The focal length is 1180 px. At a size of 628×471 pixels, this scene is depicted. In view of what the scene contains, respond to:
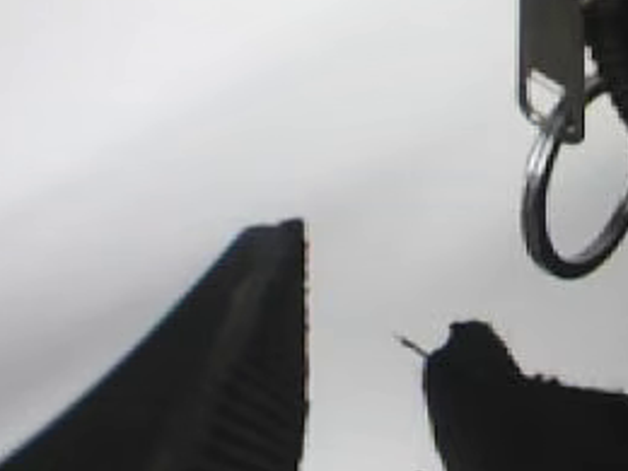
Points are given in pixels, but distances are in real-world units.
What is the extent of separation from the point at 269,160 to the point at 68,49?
15.6 centimetres

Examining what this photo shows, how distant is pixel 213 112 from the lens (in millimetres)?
478

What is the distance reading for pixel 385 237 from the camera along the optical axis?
0.393 m

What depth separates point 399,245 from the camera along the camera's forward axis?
1.271 feet

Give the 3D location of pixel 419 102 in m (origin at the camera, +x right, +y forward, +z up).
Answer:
(0.036, 0.417, 0.046)

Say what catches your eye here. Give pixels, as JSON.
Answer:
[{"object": "ring", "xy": [539, 221]}]

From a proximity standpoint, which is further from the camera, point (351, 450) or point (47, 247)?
point (47, 247)

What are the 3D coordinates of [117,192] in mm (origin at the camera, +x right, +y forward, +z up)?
(-76, 484, 18)

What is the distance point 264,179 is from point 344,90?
4.4 centimetres

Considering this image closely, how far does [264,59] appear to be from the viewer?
1.568ft

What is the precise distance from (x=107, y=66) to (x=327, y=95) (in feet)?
0.425

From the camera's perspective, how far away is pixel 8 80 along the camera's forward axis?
0.567m

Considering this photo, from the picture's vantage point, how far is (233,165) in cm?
45.5

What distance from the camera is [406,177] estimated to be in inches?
15.81

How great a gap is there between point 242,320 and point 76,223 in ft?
1.304

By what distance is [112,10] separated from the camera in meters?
0.554
